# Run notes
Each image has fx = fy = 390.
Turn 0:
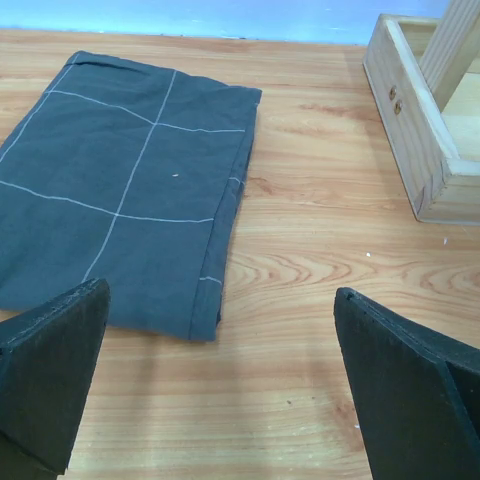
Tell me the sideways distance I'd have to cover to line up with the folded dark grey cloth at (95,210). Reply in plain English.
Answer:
3.3 in left to line up with the folded dark grey cloth at (95,210).
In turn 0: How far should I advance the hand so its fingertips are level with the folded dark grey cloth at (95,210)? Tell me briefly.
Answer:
Roughly 3.8 in ahead of the tips.
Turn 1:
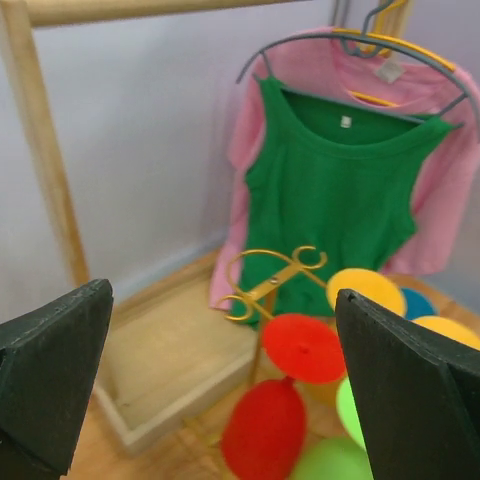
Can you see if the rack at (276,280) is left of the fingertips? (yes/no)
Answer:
no
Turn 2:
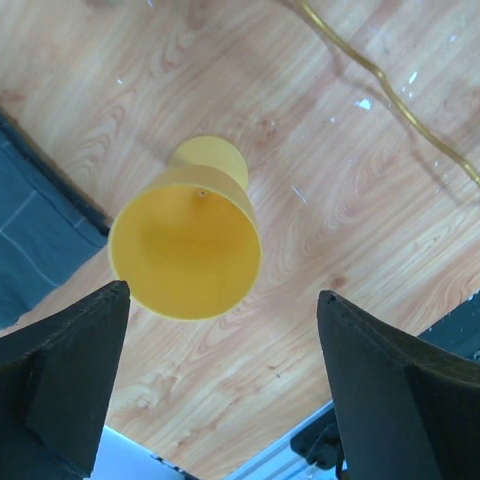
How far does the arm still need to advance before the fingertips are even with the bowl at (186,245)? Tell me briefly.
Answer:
3.0 in ahead.
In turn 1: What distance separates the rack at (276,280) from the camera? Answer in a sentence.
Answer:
The camera is 15.9 in from the rack at (276,280).
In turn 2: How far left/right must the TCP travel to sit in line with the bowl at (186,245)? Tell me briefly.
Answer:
0.9 in left, approximately.
